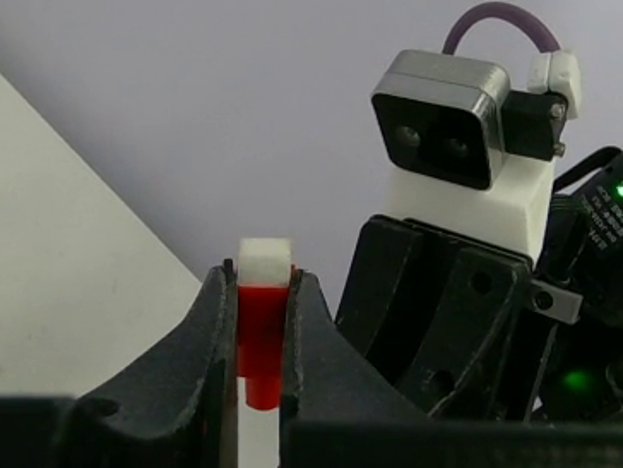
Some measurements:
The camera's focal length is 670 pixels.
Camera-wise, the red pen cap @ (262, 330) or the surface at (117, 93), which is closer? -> The red pen cap @ (262, 330)
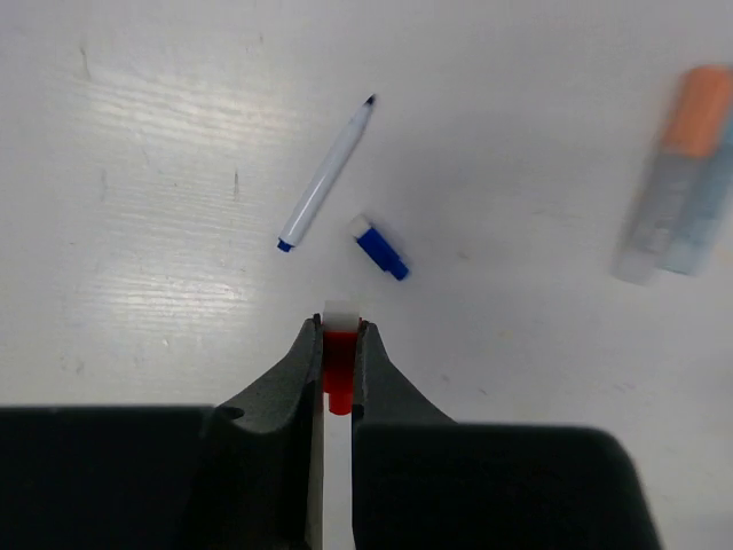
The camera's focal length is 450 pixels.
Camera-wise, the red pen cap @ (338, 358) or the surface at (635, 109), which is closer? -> The red pen cap @ (338, 358)
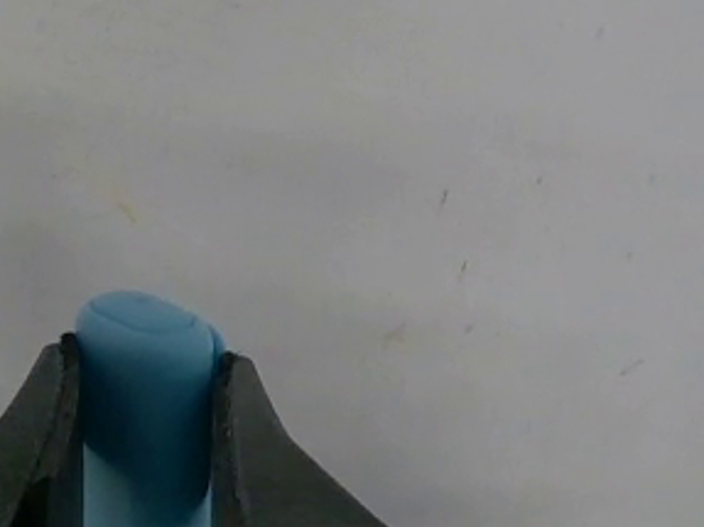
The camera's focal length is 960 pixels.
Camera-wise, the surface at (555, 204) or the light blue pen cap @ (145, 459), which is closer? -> The light blue pen cap @ (145, 459)
